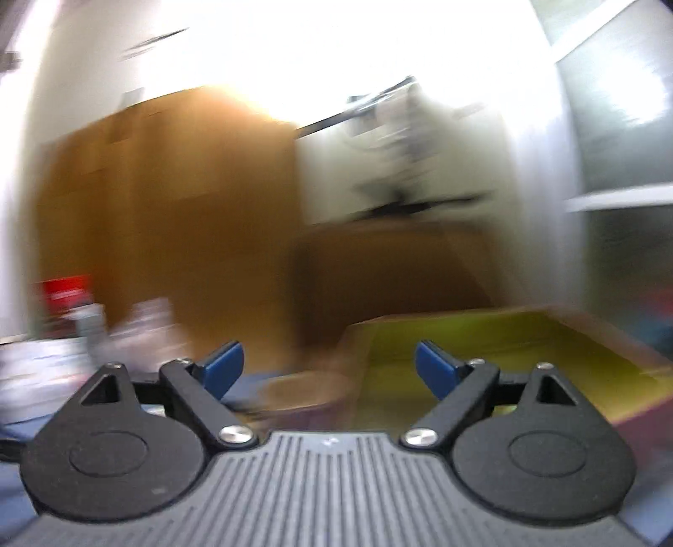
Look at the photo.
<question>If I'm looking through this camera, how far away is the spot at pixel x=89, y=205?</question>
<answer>Depth: 21.9 in.</answer>
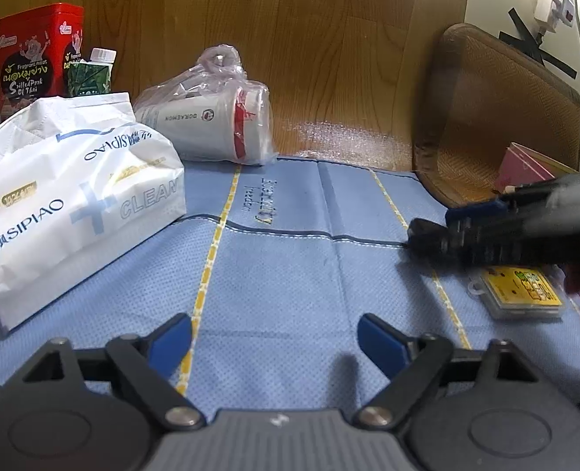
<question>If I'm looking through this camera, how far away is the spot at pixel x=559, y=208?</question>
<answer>Depth: 5.6 in.</answer>
